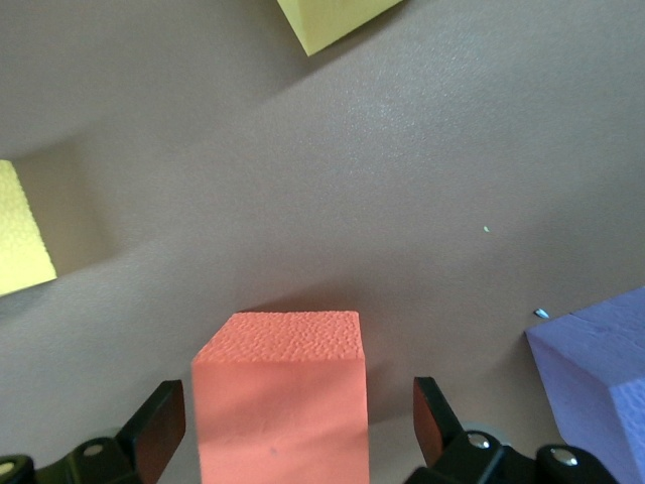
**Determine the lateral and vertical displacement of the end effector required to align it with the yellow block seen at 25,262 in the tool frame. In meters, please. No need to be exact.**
Aligning the claw with the yellow block seen at 25,262 in the end effector's frame takes 0.12 m left and 0.05 m up.

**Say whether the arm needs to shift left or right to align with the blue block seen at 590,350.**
That's right.

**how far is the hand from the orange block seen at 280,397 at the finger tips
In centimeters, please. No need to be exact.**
My estimate: 4 cm.

